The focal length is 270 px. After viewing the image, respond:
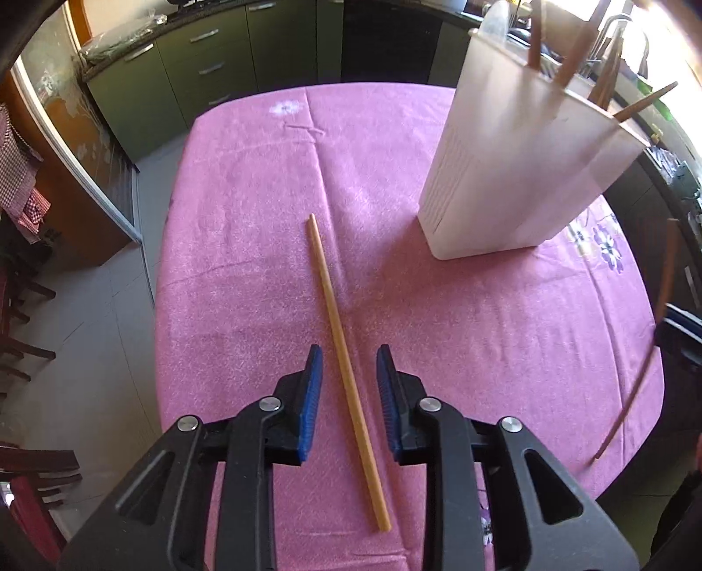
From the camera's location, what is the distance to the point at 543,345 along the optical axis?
18.0 cm

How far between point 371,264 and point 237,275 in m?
0.101

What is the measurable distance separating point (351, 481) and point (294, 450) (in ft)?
0.372

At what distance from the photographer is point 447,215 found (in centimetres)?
16.1

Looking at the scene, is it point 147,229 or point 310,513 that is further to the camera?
point 147,229

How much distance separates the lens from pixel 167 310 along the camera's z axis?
0.581 ft

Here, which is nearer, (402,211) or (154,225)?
(402,211)

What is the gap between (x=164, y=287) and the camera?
0.184 meters

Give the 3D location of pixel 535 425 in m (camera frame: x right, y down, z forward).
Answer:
(0.149, 0.110, 0.156)

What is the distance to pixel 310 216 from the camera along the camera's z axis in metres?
0.212

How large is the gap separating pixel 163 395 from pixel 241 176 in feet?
0.668

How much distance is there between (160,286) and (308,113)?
0.250 m

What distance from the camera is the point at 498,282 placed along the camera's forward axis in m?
0.199

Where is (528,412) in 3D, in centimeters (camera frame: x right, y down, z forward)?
(14.1, 9.8, 16.0)

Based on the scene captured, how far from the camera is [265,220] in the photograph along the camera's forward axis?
0.211 meters

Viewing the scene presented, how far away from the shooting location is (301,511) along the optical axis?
0.132 metres

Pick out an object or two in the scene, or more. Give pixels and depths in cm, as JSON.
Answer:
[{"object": "light wooden chopstick", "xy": [340, 347], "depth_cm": 17.5}]

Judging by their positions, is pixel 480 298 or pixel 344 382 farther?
pixel 480 298
